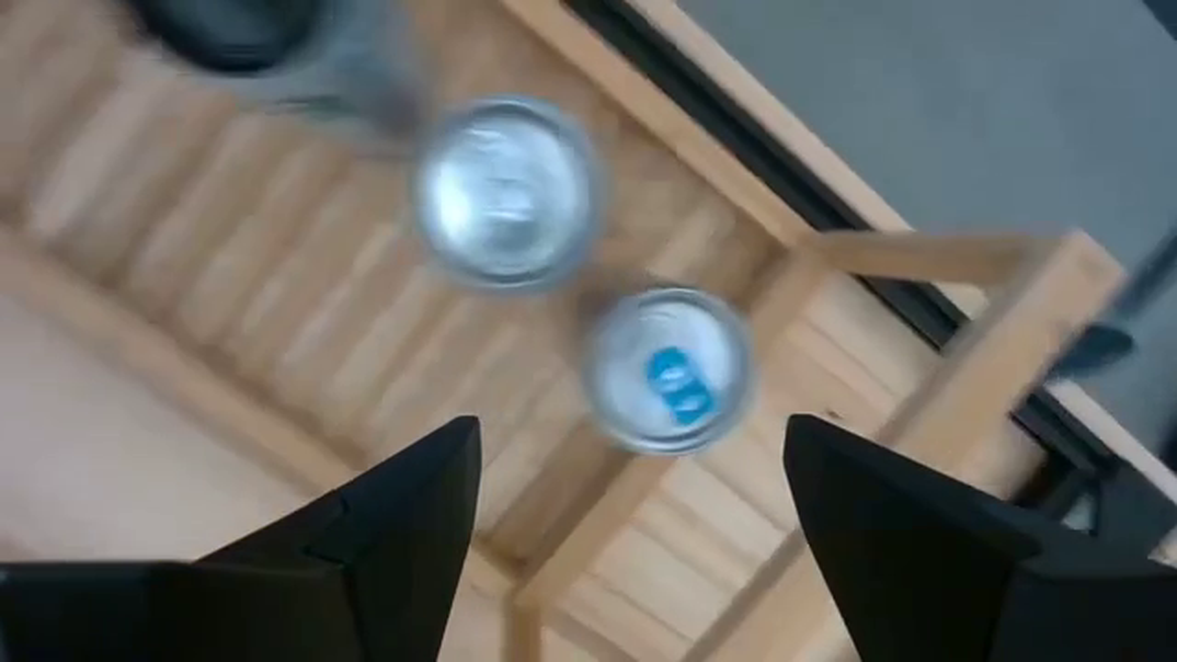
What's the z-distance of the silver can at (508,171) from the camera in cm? 17.7
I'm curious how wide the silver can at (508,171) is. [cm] 5.5
